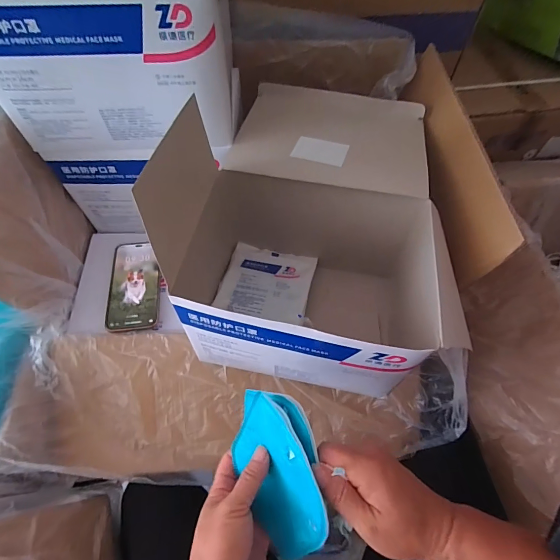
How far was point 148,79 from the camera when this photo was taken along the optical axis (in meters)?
0.379

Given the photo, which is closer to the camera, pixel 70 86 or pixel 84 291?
pixel 70 86

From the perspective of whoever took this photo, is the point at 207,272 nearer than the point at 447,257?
No

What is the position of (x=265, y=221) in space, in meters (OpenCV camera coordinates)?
(-0.022, -0.090, 0.530)

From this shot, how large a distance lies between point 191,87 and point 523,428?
657 millimetres

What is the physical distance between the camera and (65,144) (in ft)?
1.475

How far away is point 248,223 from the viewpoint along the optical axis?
0.532 metres

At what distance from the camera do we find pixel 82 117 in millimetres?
415

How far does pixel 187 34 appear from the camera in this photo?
345mm

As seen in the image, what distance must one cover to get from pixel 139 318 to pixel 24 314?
139 millimetres

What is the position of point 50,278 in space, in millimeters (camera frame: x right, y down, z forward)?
(-318, -2, 478)

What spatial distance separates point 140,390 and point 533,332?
23.84 inches

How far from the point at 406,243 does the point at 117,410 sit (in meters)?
0.476

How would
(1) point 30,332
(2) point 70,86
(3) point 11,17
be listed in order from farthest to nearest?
(1) point 30,332, (2) point 70,86, (3) point 11,17

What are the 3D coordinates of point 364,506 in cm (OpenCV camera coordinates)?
(6.3, 16.9, 25.8)

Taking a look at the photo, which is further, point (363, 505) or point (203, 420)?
point (203, 420)

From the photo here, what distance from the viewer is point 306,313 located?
0.534m

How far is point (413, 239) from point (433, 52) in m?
0.308

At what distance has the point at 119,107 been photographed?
1.336 feet

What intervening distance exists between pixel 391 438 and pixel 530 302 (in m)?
0.312

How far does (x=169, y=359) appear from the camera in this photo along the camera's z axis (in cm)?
49.5

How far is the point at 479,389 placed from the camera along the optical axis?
0.570 metres

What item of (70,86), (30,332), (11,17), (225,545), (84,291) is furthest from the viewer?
(84,291)
